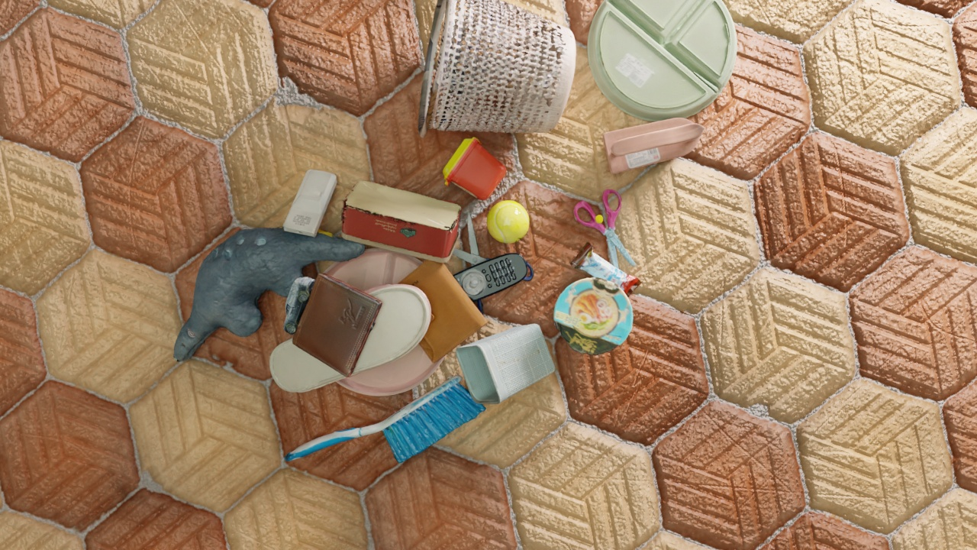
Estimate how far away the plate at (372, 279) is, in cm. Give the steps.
Edge pixels: (383, 249), (383, 396)
Actual size parallel to the image plane ≈ 22.9 cm
Apparent size = 396 − 249 = 147 px
Focal length ≈ 700 px
Distance from the camera = focal length × actual size / apparent size = 700 × 22.9 / 147 = 109.0 cm
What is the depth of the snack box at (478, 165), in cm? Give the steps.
Edge pixels: (477, 139), (445, 183)
Actual size parallel to the image plane ≈ 8.3 cm
Apparent size = √((477 − 445)² + (183 − 139)²) = 54 px
Distance from the camera = focal length × actual size / apparent size = 700 × 8.3 / 54 = 107.6 cm
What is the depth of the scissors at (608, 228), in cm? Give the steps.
Edge pixels: (602, 195), (618, 266)
Actual size parallel to the image plane ≈ 11.4 cm
Apparent size = √((618 − 602)² + (266 − 195)²) = 73 px
Distance from the camera = focal length × actual size / apparent size = 700 × 11.4 / 73 = 109.3 cm
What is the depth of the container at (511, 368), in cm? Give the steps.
Edge pixels: (464, 379), (548, 348)
Actual size parallel to the image plane ≈ 13.4 cm
Apparent size = √((548 − 464)² + (379 − 348)²) = 90 px
Distance from the camera = focal length × actual size / apparent size = 700 × 13.4 / 90 = 104.2 cm
